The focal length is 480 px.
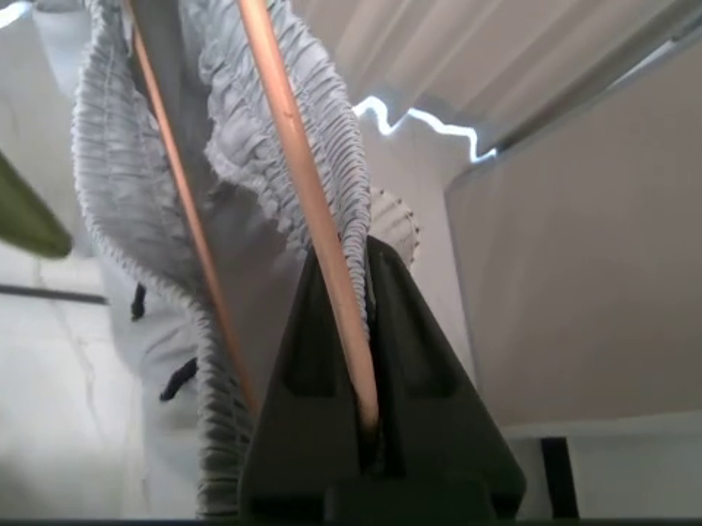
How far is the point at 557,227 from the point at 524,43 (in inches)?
21.03

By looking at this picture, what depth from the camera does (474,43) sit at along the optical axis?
1.359 meters

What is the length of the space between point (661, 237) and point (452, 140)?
0.862 meters

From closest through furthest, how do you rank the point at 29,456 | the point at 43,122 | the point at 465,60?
the point at 29,456 < the point at 43,122 < the point at 465,60

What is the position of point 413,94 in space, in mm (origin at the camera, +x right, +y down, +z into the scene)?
(193, -533, 1501)

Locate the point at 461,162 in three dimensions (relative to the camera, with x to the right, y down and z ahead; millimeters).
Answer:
(400, -368, 1760)

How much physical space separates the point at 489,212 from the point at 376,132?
18.14 inches

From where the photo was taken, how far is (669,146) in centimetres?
109.4

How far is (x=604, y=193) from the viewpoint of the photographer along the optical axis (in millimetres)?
1210

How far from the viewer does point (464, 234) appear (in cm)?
160.0

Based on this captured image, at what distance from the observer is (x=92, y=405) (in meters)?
0.999

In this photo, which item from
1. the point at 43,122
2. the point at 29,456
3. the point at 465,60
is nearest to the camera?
the point at 29,456

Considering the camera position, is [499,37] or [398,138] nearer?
[499,37]

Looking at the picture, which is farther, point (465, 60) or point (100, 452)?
point (465, 60)

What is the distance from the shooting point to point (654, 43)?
50.30 inches

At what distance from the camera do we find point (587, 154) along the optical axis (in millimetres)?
1267

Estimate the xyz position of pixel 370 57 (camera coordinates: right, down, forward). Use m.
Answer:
(0.057, -0.614, 1.410)

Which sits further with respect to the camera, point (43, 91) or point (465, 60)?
point (465, 60)

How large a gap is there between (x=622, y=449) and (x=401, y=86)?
3.807ft

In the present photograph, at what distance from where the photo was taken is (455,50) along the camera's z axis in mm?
1348

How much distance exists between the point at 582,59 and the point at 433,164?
532 mm

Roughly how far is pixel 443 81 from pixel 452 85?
0.035 m

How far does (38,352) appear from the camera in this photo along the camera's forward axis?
0.984 m
